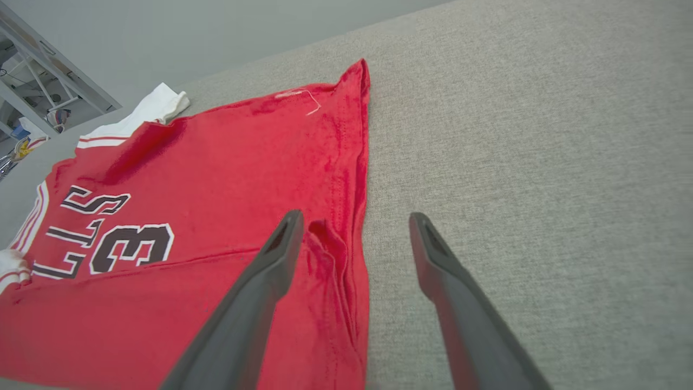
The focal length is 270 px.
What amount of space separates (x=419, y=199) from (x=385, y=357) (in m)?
0.085

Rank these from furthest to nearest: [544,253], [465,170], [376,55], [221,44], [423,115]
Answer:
[221,44] → [376,55] → [423,115] → [465,170] → [544,253]

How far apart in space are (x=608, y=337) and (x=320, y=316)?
0.416 ft

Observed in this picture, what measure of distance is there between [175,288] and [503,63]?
286 mm

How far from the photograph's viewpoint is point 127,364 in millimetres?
159

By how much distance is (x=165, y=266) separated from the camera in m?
0.185

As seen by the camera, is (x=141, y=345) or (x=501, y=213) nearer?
(x=501, y=213)

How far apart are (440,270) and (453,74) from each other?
0.606 feet

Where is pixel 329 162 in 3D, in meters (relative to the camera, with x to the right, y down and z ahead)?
(-0.011, -0.022, 0.188)

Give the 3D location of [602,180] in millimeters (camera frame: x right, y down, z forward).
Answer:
(136, -7, 136)

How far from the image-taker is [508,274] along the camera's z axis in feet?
0.414

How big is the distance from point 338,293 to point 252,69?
1.006 ft

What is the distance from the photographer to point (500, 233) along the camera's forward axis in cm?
13.6

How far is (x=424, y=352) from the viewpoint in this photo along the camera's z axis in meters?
0.120

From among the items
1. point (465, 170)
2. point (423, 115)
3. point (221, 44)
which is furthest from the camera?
point (221, 44)

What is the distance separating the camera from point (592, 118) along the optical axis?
15.7 centimetres

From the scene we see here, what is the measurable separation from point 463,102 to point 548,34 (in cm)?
10.3

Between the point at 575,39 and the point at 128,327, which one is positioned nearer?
the point at 128,327

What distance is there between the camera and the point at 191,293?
6.63 inches

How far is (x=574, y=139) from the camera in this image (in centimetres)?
15.2

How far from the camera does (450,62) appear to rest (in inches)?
8.62

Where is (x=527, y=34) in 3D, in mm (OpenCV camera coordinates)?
(151, -132, 215)
